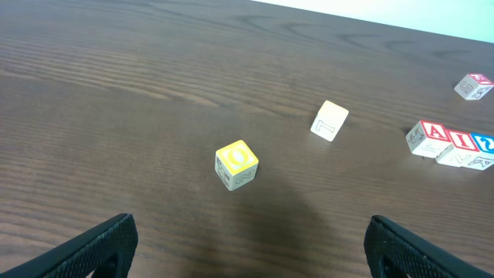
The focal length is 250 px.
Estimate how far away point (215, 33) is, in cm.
42.7
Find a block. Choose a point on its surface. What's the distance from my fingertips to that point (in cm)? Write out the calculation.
Where the fingertips would meet: at (246, 228), depth ~ 9.5 cm
Block: at (237, 161), depth ~ 22.6 cm
Forward = object depth - fingertip depth = 22.6 - 9.5 = 13.1 cm
Right of the fingertips ~ -1.0 cm
Down from the fingertips ~ -1.3 cm
Distance = sqrt(forward**2 + right**2 + down**2) = sqrt(13.1**2 + (-1.0)**2 + (-1.3)**2) = 13.2 cm
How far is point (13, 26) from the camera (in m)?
0.359
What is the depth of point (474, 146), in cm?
28.4
